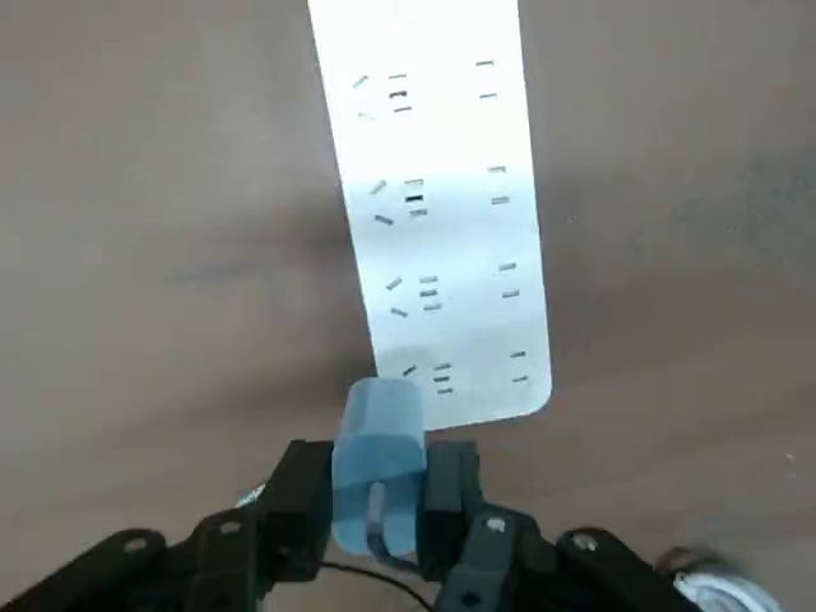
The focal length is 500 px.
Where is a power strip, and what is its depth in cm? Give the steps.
Pixel: (434, 211)
Edge pixels: (348, 217), (534, 199)
Span in the image = √((534 − 348)² + (217 − 199)²) = 187 px
Real span ≈ 8.0 cm
Distance from the camera = focal length × real span ÷ span in the image = 500 × 8.0 ÷ 187 = 21.4 cm
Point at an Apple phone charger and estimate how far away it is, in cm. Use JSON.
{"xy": [379, 466], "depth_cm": 13.1}
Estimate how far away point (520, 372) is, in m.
0.231
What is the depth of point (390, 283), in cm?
21.8
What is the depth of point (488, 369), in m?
0.230
